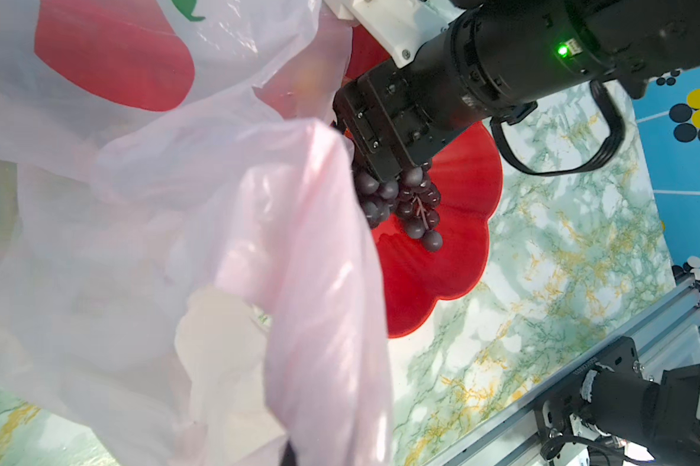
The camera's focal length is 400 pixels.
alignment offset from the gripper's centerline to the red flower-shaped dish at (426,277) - 10 cm right, then 15 cm down
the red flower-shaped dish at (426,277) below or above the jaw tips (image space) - above
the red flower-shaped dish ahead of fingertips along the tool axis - 22 cm
